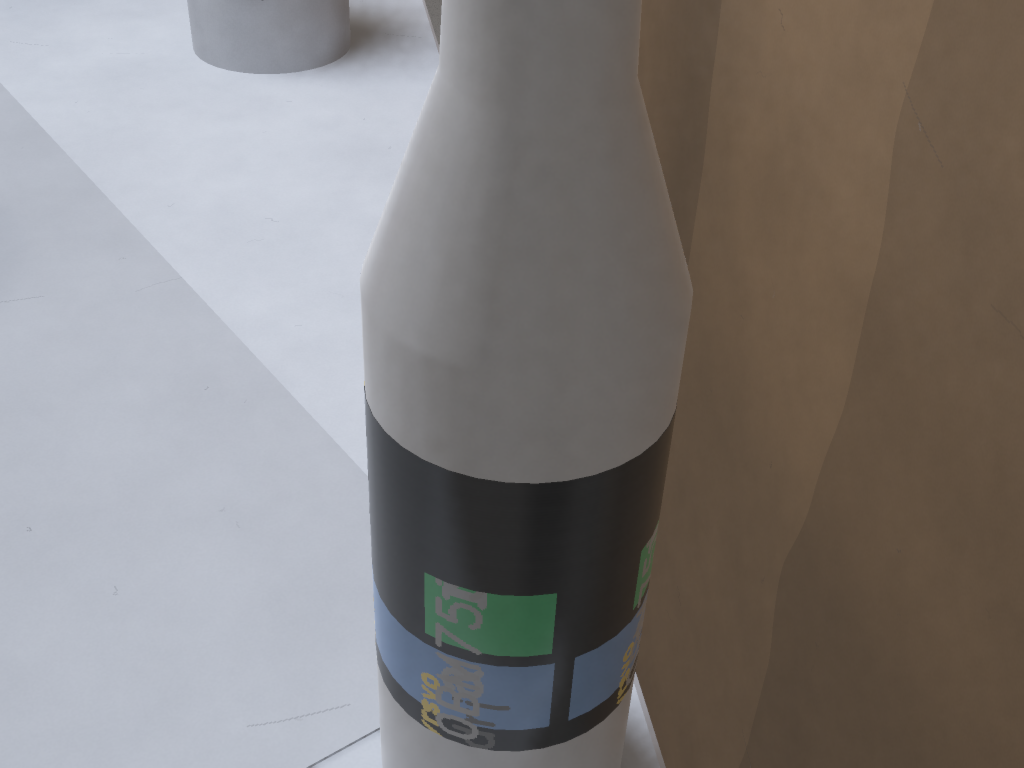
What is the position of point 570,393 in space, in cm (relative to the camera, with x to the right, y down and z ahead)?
(1.0, 0.2, 19.2)

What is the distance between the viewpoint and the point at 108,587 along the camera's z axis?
333 millimetres

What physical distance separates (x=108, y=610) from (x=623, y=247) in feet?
0.682

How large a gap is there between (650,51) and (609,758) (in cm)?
53.9

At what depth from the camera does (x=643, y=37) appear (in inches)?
28.85

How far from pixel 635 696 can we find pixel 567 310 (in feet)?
0.518

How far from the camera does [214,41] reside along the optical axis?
63.0cm

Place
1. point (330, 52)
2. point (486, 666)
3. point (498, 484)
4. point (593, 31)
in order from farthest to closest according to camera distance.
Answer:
point (330, 52)
point (486, 666)
point (498, 484)
point (593, 31)

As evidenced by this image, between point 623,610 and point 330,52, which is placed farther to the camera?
point 330,52

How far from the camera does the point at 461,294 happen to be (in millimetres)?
187

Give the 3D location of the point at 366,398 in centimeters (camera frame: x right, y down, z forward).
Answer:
(-2.7, 0.3, 22.0)

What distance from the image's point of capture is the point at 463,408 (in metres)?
0.195

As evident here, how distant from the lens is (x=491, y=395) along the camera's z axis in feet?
0.631

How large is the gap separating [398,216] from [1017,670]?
0.912ft

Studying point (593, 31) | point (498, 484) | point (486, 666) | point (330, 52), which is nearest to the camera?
point (593, 31)

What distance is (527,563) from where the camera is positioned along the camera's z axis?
0.214 m

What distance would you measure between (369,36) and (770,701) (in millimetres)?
429

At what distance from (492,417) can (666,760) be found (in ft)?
2.164

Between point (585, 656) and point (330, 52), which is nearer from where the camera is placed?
point (585, 656)

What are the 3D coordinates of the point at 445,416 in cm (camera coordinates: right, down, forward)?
(-1.1, 0.5, 19.8)

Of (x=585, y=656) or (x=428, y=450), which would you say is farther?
(x=585, y=656)

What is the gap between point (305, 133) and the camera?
577 millimetres

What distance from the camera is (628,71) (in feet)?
0.595
